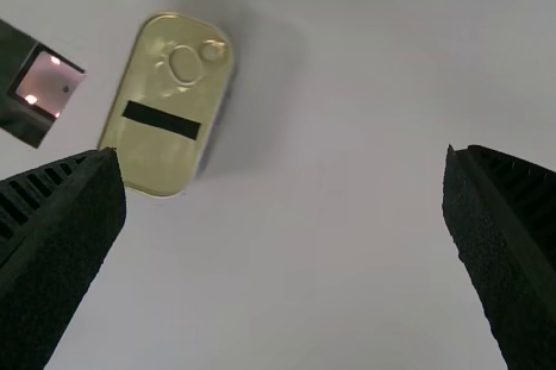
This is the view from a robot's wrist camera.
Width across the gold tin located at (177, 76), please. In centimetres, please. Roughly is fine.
Close to 6 cm.
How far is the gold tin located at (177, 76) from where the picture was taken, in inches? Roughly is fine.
10 in from the camera.
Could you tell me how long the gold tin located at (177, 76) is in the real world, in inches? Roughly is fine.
It comes to about 4 in.
